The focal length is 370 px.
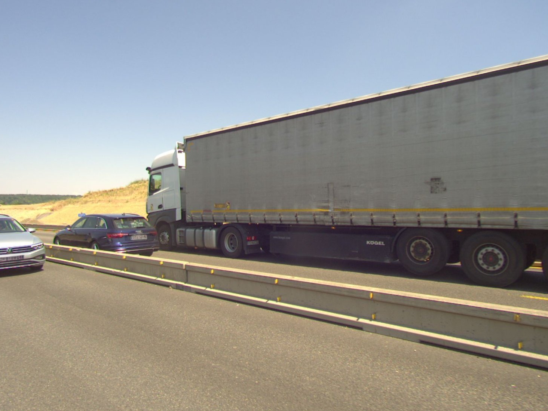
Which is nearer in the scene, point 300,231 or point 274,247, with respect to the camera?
point 300,231

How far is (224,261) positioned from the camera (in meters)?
11.2

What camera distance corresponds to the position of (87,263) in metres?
9.46

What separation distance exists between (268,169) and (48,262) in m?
7.34

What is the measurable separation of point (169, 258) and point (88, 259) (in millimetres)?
2779

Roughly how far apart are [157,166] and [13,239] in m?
5.08

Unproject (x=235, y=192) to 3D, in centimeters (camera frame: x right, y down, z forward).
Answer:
(-119, -40, 1127)

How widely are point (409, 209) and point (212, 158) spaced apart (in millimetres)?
6441

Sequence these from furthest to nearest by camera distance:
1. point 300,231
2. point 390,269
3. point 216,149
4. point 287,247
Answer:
point 216,149 → point 287,247 → point 300,231 → point 390,269

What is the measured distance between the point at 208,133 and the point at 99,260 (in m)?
5.13

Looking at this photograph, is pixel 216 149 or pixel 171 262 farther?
pixel 216 149

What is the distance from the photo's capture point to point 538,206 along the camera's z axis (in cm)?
649

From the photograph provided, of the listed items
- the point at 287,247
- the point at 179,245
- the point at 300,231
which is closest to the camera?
the point at 300,231

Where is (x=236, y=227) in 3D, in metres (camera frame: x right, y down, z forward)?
(-1.38, 0.79, 13.66)

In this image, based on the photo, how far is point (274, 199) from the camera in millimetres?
10332

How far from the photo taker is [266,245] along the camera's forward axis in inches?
421

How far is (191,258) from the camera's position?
458 inches

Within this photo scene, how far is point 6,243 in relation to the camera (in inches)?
388

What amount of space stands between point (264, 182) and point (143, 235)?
360cm

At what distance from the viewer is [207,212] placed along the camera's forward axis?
12.1 meters

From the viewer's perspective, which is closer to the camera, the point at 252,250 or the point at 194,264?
the point at 194,264

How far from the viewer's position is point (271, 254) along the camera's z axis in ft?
35.4

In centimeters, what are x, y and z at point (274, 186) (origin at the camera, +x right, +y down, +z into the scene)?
(-1, -50, 1033)
